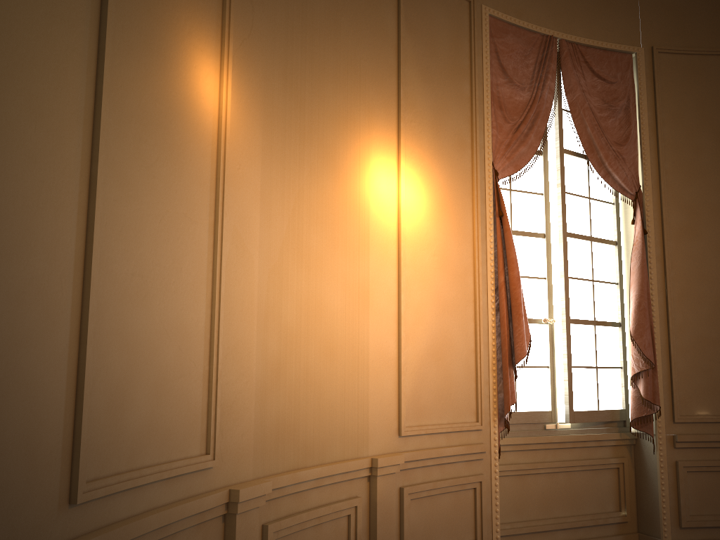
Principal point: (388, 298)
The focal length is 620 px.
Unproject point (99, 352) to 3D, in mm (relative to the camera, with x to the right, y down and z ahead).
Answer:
(-759, 141, 1635)

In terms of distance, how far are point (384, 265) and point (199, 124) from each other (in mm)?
1397

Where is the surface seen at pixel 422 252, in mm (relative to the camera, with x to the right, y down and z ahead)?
(193, -270, 3602)

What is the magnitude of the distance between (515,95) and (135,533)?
11.7ft

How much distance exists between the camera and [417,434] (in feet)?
11.1

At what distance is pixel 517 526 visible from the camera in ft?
13.5

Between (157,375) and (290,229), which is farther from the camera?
(290,229)

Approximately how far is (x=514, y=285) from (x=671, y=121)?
199cm

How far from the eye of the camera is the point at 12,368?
4.29 feet

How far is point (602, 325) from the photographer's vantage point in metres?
4.55

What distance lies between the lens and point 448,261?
12.3ft

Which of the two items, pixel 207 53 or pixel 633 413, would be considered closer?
pixel 207 53

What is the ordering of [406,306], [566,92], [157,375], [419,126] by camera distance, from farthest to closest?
[566,92]
[419,126]
[406,306]
[157,375]

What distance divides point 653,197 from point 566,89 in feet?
3.35

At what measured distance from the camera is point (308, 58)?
294 cm

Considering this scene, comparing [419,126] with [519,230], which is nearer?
[419,126]

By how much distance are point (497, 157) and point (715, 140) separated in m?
1.86

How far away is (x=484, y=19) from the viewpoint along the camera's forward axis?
4180 mm

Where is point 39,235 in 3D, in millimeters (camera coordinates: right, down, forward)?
(-786, -143, 1400)

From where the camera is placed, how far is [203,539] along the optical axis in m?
2.11

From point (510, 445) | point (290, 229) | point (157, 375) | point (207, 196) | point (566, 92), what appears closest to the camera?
point (157, 375)

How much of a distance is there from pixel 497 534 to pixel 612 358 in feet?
5.31

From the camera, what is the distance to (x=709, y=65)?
4.78 m
